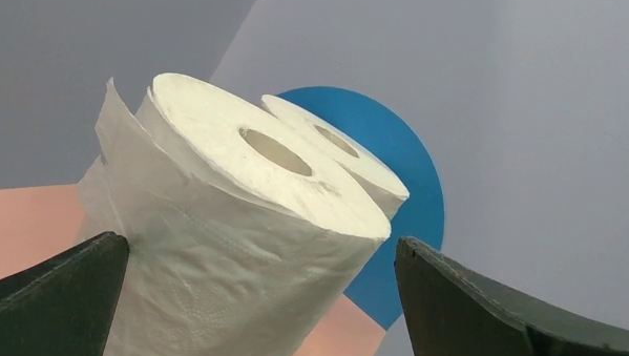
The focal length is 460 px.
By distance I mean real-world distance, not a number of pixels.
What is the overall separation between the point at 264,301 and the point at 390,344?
67.8cm

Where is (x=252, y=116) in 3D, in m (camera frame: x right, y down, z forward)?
(-0.029, -0.028, 0.206)

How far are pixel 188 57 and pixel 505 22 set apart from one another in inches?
18.64

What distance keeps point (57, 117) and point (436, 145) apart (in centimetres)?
53.6

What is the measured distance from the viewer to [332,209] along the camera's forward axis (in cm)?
15.4

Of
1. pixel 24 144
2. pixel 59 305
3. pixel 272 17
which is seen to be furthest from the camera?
pixel 272 17

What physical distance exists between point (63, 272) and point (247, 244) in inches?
1.93

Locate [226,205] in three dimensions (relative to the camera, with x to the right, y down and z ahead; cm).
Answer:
(-2.5, 0.8, 12.7)

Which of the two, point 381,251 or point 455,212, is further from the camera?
point 455,212

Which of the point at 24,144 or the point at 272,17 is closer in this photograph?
the point at 24,144

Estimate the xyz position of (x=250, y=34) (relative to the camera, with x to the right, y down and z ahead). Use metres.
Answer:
(-0.112, -0.246, 0.780)

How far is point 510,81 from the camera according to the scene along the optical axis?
0.696 metres

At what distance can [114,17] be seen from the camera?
520 millimetres

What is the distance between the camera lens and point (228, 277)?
135 mm

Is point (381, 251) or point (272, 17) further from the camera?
point (272, 17)

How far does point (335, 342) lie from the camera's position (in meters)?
0.287

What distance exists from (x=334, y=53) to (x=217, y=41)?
19.1 centimetres

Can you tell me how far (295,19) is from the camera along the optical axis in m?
0.760

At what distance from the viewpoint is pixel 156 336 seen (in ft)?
0.479

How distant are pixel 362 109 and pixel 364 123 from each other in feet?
0.034

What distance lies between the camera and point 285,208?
0.129m

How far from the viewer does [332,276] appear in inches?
5.78

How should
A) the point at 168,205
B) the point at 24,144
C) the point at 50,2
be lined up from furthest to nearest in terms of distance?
the point at 24,144 > the point at 50,2 > the point at 168,205
